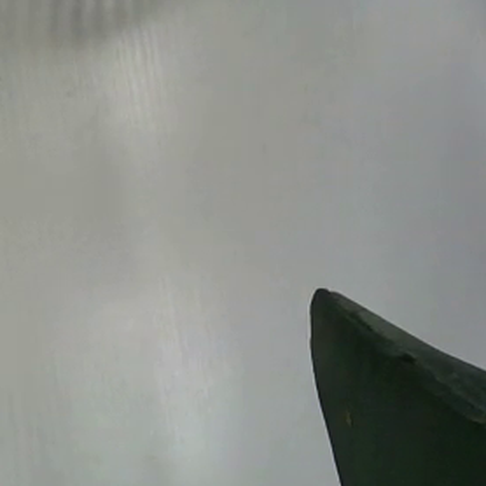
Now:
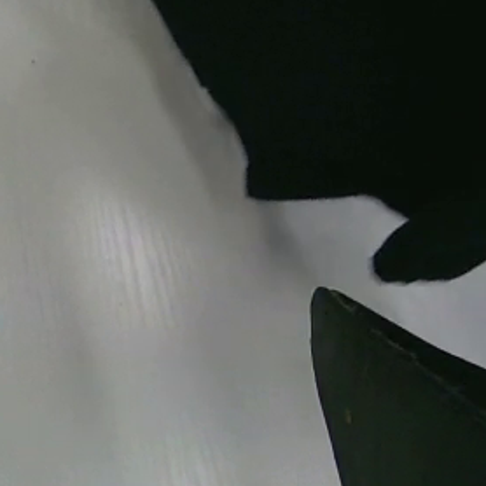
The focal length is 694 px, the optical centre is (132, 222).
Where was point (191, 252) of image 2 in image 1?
[78, 337]
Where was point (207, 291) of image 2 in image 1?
[90, 381]
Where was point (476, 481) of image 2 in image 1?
on the gripper
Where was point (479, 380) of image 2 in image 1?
on the gripper
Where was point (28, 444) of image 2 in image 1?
out of view
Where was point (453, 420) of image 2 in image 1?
on the gripper
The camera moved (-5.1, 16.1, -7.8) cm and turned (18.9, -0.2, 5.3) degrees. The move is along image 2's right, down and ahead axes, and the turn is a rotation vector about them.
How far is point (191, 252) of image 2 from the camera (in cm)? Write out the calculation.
In image 1: (78, 337)
Lens distortion: small
Without the rotation = (78, 337) rotated by (-18.9, 0.2, -5.3) degrees = (98, 601)
Disparity in y = 601 − 252 = 349 px
Pixels from centre = 601 − 222 = 379 px
Depth = (focal length × move down − pixels from centre × move ahead) ÷ disparity = (694 × 16.1 − 379 × (-7.8)) ÷ 349 = (11173.4 − (-2956.2)) ÷ 349 = 14129.6 ÷ 349 = 40.5 cm
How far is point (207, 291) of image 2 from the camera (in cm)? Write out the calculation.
In image 1: (90, 381)
Lens distortion: small
Without the rotation = (90, 381) rotated by (-18.9, 0.2, -5.3) degrees = (115, 656)
Disparity in y = 656 − 291 = 365 px
Pixels from centre = 656 − 222 = 434 px
Depth = (focal length × move down − pixels from centre × move ahead) ÷ disparity = (694 × 16.1 − 434 × (-7.8)) ÷ 365 = (11173.4 − (-3385.2)) ÷ 365 = 14558.6 ÷ 365 = 39.9 cm
